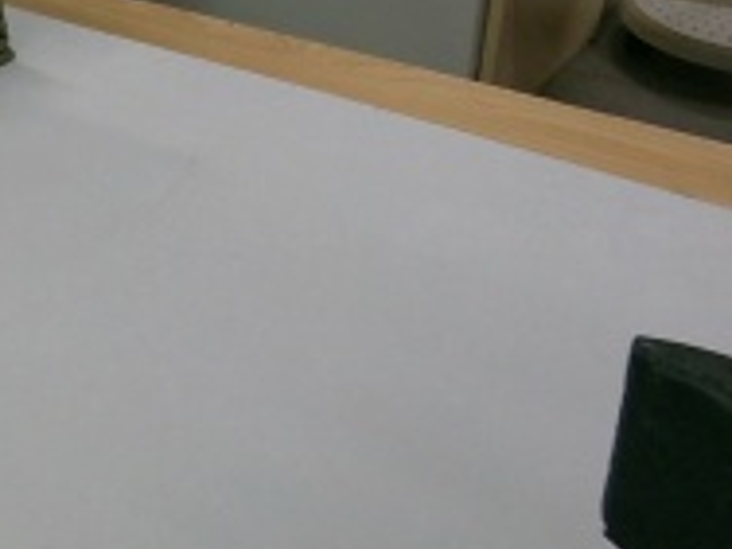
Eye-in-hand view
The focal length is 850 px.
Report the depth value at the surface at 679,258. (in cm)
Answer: 36.5 cm
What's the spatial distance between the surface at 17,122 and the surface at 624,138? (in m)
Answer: 0.322 m
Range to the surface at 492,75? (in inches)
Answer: 63.1 in
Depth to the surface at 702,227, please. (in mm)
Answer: 383 mm
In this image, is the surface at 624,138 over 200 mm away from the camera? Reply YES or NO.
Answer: YES
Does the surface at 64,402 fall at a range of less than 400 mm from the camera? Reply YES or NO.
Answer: YES
